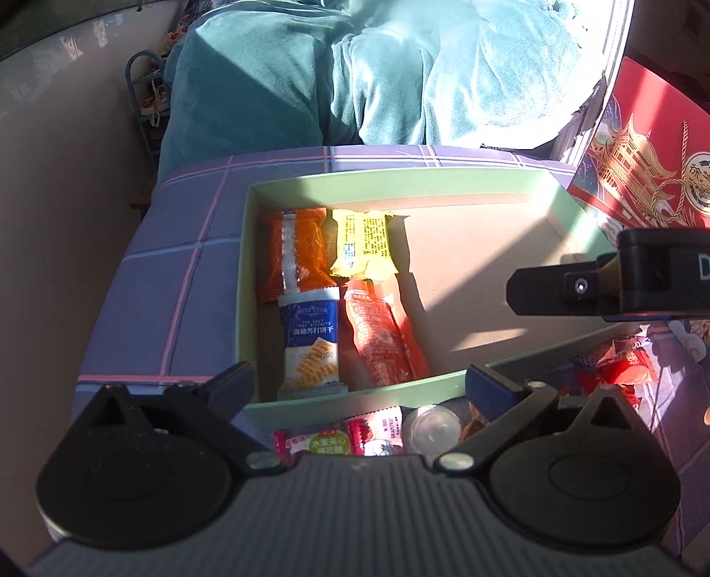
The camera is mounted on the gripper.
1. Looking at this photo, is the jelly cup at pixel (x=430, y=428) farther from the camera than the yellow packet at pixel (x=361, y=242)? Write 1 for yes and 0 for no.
0
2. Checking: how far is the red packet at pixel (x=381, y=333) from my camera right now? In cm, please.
25.7 cm
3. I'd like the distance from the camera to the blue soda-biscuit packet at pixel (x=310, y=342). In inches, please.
9.9 in
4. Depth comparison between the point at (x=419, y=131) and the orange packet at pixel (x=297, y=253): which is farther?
the point at (x=419, y=131)
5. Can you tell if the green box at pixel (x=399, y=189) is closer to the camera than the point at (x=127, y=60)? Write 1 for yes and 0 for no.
1
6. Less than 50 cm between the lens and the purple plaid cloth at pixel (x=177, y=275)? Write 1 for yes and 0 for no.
1
